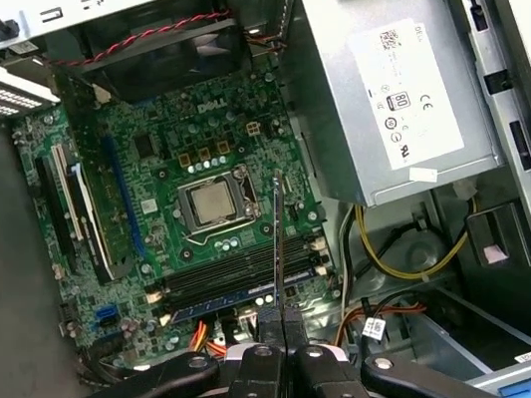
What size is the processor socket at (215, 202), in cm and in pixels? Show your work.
Actual span ~ 6.7 cm
Opposite edges: (181, 214), (253, 190)
Span in pixels = sqrt((253 - 181)**2 + (214 - 190)**2) = 76 px
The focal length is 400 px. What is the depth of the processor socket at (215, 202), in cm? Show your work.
Depth = focal length * actual span / span in pixels = 400 * 6.7 / 76 = 35.3 cm
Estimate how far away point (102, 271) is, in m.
0.284
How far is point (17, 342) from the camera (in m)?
0.284
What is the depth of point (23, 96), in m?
0.310
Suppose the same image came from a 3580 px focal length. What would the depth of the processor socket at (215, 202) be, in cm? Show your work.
Depth = focal length * actual span / span in pixels = 3580 * 6.7 / 76 = 315.6 cm
